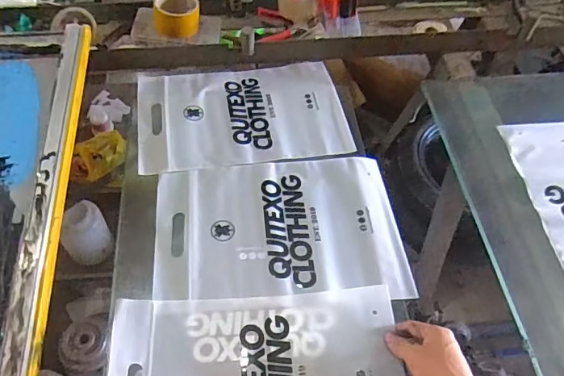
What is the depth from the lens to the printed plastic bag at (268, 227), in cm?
69.3
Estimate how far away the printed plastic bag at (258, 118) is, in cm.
81.8
